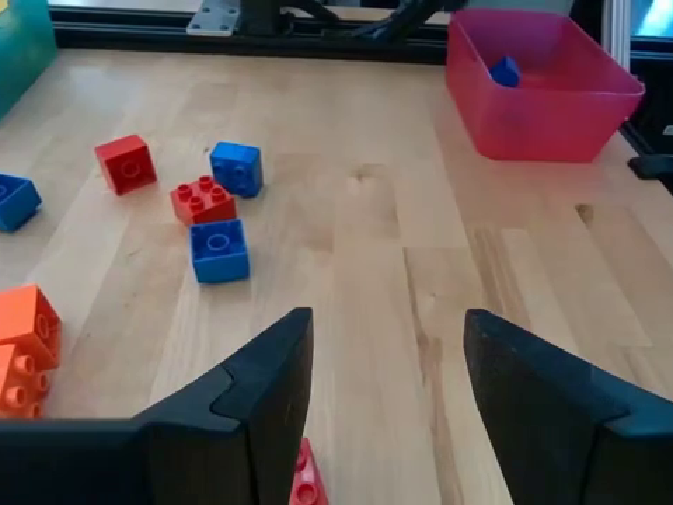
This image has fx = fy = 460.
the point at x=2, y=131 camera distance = 38.9 centimetres.
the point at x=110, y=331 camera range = 25.3 centimetres.
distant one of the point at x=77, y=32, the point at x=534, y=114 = The point at x=77, y=32.
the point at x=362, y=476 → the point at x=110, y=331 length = 15.7 centimetres.
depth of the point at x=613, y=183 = 37.2 centimetres.
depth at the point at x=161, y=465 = 3.9 centimetres.
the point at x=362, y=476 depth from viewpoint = 20.4 centimetres.
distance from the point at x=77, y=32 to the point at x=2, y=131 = 17.8 centimetres.
